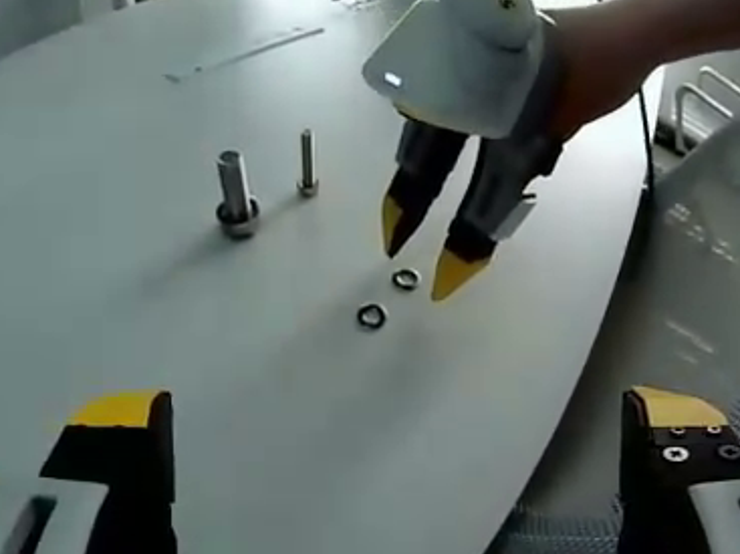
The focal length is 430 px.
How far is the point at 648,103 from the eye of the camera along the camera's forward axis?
59.0cm

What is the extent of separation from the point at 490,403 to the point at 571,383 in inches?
2.37

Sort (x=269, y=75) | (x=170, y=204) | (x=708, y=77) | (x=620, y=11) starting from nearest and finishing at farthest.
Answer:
(x=620, y=11) → (x=170, y=204) → (x=269, y=75) → (x=708, y=77)

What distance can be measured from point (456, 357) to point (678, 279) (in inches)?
9.27

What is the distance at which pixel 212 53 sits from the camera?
22.11 inches

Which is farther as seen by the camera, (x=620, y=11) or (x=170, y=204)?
(x=170, y=204)

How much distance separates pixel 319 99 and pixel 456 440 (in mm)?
406

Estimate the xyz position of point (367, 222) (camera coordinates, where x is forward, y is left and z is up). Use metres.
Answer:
(0.337, 0.002, 0.043)

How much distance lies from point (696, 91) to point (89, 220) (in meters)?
1.67

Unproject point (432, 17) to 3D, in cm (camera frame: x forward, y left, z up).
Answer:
(14.8, -2.5, 10.4)

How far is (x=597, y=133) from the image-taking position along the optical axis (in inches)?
19.17

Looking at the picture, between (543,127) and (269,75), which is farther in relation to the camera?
(269,75)

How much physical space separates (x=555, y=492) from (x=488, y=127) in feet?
0.66

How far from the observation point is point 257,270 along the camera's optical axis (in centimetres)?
29.6

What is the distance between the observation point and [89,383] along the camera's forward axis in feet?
0.72

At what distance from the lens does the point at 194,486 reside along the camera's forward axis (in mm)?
195

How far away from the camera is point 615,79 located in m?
0.18

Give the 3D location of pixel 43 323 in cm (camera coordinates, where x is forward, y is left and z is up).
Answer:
(24.1, 23.4, -4.3)

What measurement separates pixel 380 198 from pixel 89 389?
10.65 inches

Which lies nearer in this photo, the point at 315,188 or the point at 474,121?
the point at 474,121

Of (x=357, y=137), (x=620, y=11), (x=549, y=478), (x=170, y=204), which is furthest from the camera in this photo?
(x=357, y=137)

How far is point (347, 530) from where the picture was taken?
0.19 m

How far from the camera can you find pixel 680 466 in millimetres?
66
